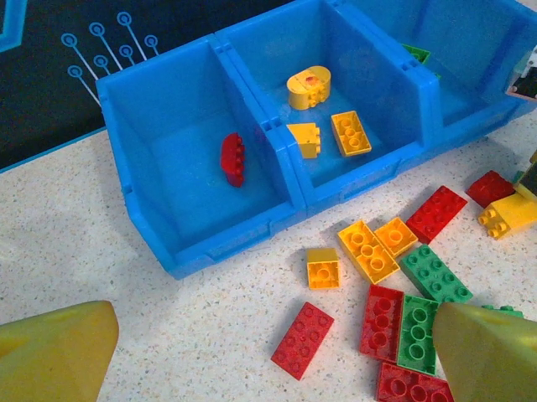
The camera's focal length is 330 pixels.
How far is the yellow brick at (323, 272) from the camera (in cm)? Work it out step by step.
True span ~ 4.0 cm
Edge pixels: (322, 249), (324, 288)
Apparent span = sqrt((324 - 322)**2 + (288 - 249)**2) = 39 px
Distance = focal length * true span / apparent span = 330 * 4.0 / 39 = 33.8 cm
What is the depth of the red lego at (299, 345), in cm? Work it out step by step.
True span ~ 6.2 cm
Edge pixels: (285, 369), (321, 310)
Apparent span = sqrt((321 - 285)**2 + (369 - 310)**2) = 69 px
Distance = focal length * true span / apparent span = 330 * 6.2 / 69 = 29.7 cm
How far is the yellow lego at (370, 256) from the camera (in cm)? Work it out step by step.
True span ~ 6.2 cm
Edge pixels: (348, 227), (385, 277)
Apparent span = sqrt((385 - 348)**2 + (277 - 227)**2) = 62 px
Distance = focal length * true span / apparent span = 330 * 6.2 / 62 = 33.0 cm
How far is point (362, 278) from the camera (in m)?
0.34
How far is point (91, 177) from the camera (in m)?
0.46
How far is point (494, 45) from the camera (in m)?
0.38
